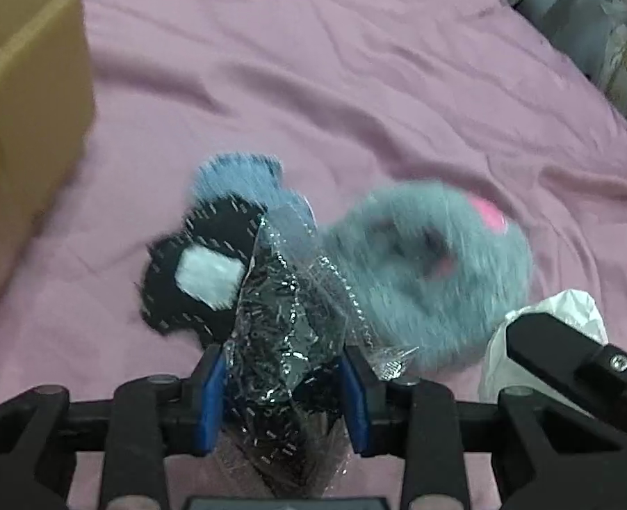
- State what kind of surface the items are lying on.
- A wrinkled pink cloth
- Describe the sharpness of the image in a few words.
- Somewhat blurry and soft
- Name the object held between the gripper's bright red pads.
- The pads are blue; they hold a clear plastic-wrapped black item
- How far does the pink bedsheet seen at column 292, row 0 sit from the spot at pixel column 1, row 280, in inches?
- 11.1 in
